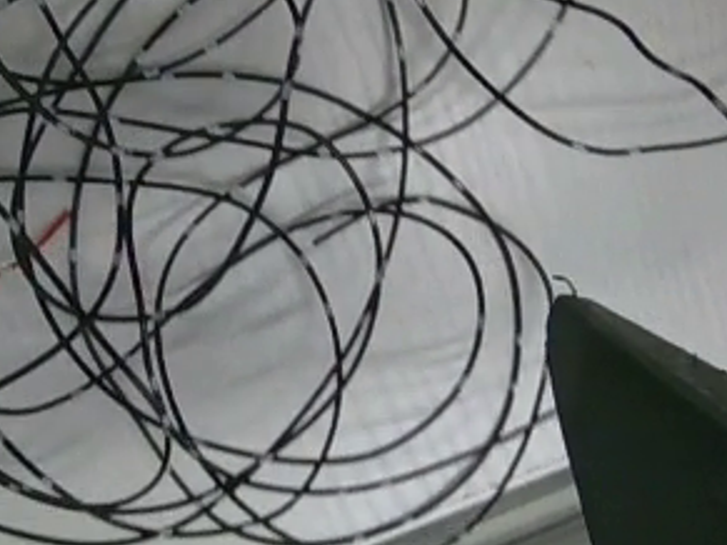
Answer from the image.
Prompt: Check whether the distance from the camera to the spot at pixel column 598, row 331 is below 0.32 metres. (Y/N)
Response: Y

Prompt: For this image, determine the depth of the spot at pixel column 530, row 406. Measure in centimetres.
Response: About 27 centimetres

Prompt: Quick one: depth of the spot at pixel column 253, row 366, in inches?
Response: About 9 inches

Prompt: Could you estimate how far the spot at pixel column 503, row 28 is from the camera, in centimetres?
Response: About 23 centimetres

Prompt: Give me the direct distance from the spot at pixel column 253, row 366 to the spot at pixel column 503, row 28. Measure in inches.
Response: About 4 inches

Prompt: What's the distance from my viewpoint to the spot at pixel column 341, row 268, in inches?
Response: About 9 inches

